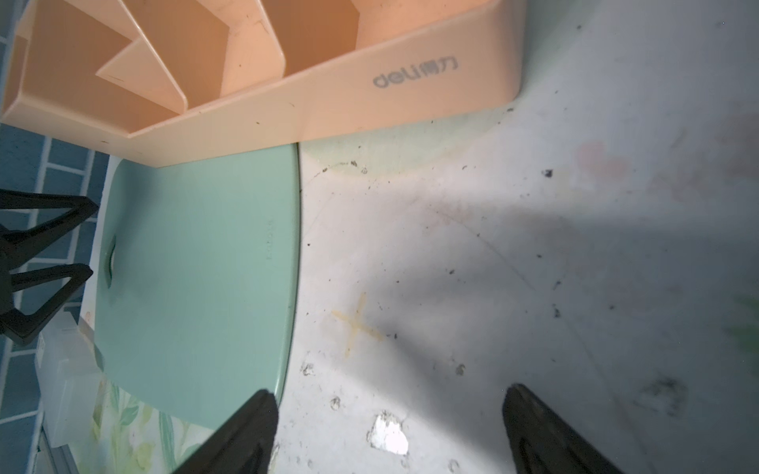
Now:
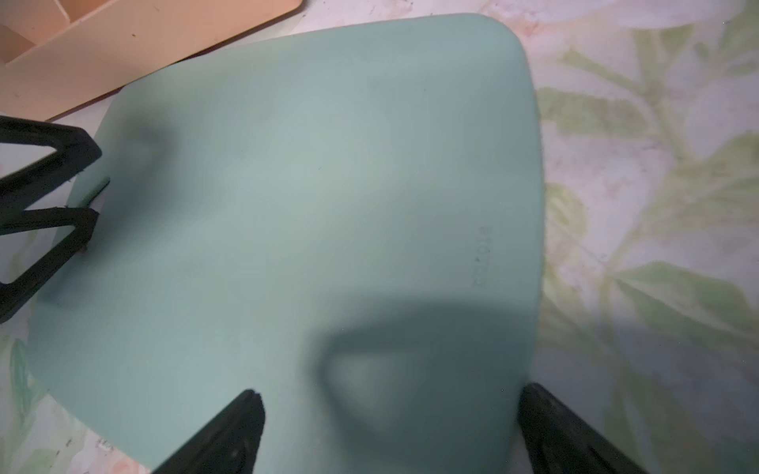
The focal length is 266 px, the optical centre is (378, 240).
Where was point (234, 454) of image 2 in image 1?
on the gripper
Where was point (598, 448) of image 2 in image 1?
on the gripper
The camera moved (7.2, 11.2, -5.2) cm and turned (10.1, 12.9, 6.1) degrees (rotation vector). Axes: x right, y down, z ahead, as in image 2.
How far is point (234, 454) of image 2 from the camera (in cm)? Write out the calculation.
Match in image 1: it moves with the camera, so can't triangulate
Depth by eye ≈ 8.2 cm
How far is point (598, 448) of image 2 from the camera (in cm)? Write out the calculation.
Match in image 1: it moves with the camera, so can't triangulate
Depth by eye ≈ 6.2 cm
